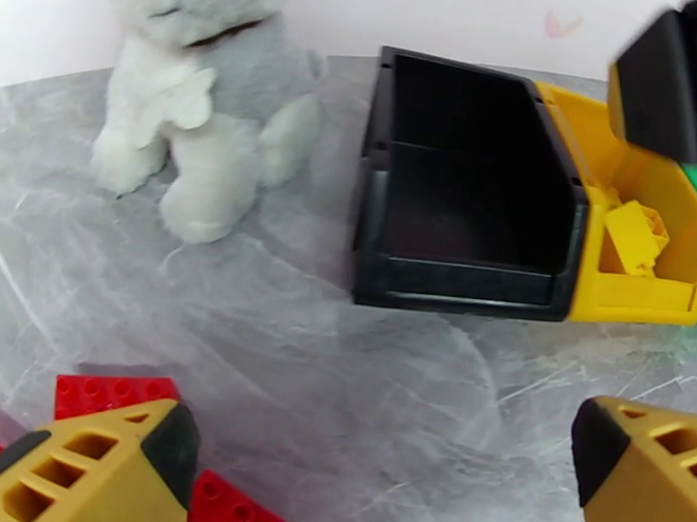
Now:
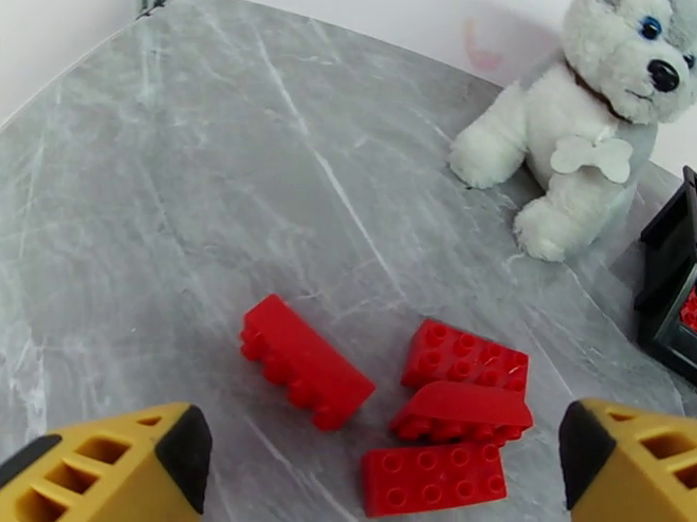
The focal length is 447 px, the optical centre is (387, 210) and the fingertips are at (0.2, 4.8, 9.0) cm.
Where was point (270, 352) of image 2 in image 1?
out of view
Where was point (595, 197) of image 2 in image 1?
[216, 148]
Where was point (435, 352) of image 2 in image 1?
[60, 410]
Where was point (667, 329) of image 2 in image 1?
[371, 270]
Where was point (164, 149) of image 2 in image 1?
out of view
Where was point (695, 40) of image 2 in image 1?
out of view
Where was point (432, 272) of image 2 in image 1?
[80, 312]
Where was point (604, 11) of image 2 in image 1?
out of view
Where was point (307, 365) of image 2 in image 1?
out of view
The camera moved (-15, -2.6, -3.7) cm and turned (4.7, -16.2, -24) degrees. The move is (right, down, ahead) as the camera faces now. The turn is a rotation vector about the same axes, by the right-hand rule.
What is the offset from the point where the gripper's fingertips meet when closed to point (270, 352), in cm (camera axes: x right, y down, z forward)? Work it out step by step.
In image 1: out of view, so can't triangulate
Depth by eye ≈ 18.4 cm
Right of the camera ≈ -5.1 cm
Down from the camera ≈ 6.2 cm
Offset = (right, down, depth) - fingertips = (-5.1, 6.2, 18.4) - (0.2, 4.8, 9.0) = (-5.3, 1.4, 9.4) cm
Is that point where the fingertips would close? no
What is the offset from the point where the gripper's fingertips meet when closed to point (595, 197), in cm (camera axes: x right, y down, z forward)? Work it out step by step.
In image 1: (216, 148)
Lens distortion: too large to triangulate
Depth by eye ≈ 27.4 cm
Right of the camera ≈ 14.0 cm
Down from the camera ≈ -0.9 cm
Offset = (right, down, depth) - fingertips = (14.0, -0.9, 27.4) - (0.2, 4.8, 9.0) = (13.8, -5.7, 18.4) cm
Is that point where the fingertips would close? no
